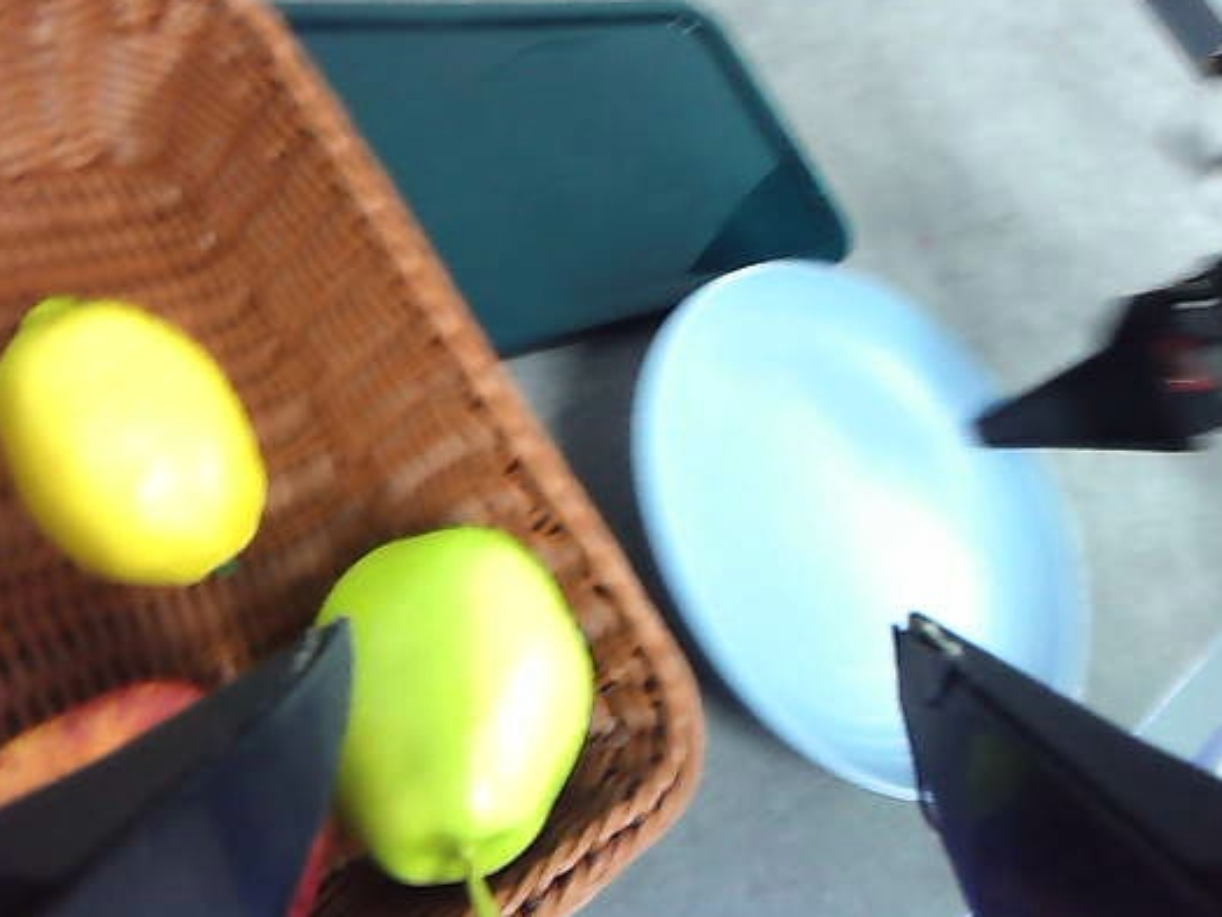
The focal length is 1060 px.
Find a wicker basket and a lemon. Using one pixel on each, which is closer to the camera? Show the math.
Wicker basket: pixel (567, 554), depth: about 29.8 cm
Lemon: pixel (129, 449), depth: about 24.6 cm
Comparison: 24.6 < 29.8
Closer: lemon
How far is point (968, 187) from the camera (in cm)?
61.6
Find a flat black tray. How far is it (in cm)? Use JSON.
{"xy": [544, 143], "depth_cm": 45.3}
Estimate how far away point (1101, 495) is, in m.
0.545
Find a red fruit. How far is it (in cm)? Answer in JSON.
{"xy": [64, 743], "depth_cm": 21.0}
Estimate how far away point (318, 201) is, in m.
0.322
